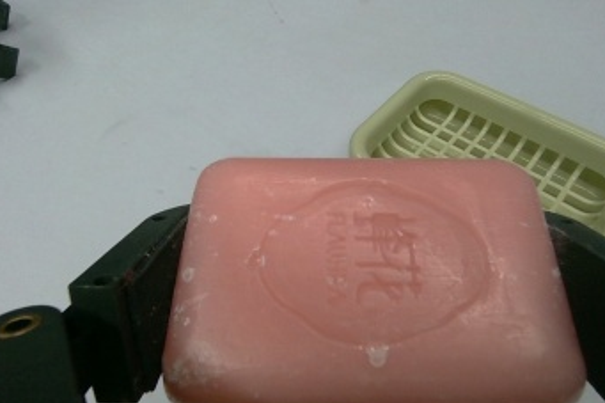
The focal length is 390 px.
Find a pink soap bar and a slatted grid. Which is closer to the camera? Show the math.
Pink soap bar: at (369, 299), depth ≈ 6.9 cm
Slatted grid: at (442, 130), depth ≈ 21.0 cm
Comparison: 6.9 < 21.0
Closer: pink soap bar
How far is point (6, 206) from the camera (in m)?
0.22
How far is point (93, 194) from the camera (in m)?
0.22
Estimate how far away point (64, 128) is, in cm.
25.2
